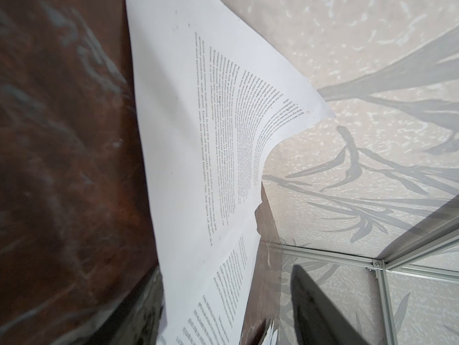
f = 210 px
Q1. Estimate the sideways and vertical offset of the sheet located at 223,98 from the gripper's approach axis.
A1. right 0.1 cm, up 4.8 cm

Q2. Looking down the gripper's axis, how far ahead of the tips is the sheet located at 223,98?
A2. ~11.9 cm

